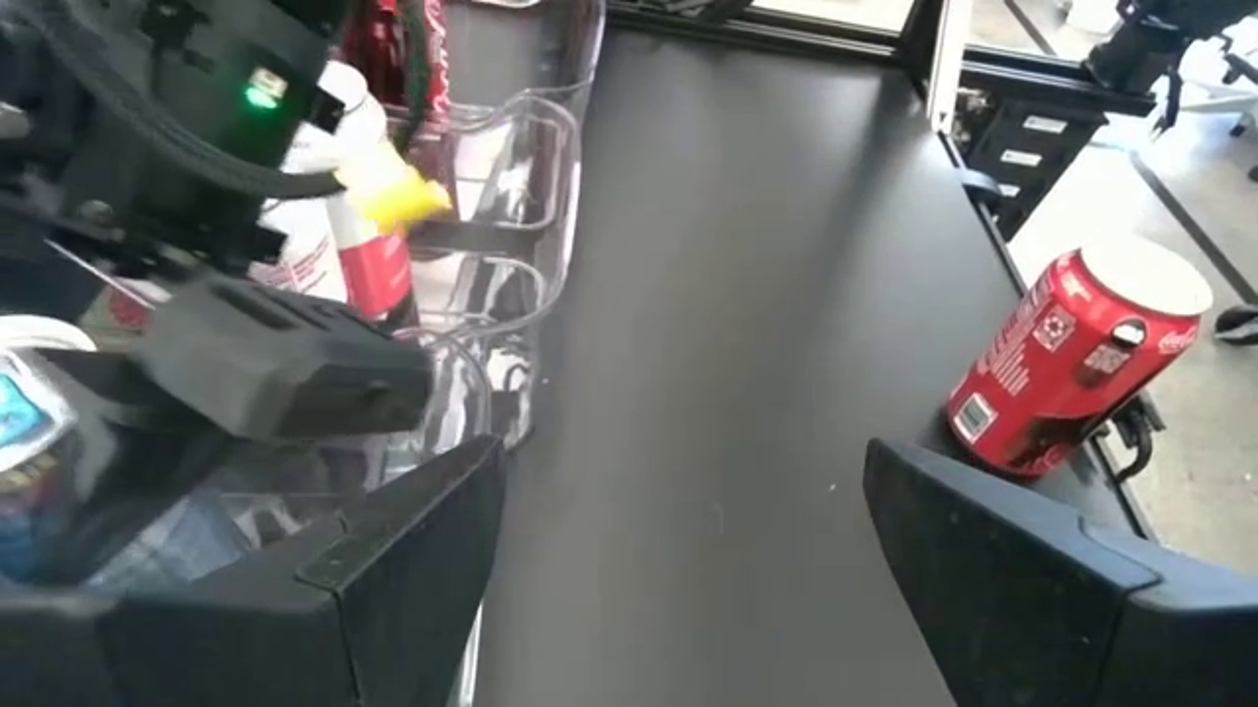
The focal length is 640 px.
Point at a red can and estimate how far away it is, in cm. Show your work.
Location: (1097, 330)
Opposite edges: (1022, 299), (1123, 399)
Span in pixels = sqrt((1123 - 1022)^2 + (399 - 299)^2) = 142 px
Real span ≈ 6.3 cm
Distance from the camera = focal length * real span / span in pixels = 640 * 6.3 / 142 = 28.4 cm
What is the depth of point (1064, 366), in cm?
29.1
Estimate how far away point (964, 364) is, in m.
0.406
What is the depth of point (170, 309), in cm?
12.0
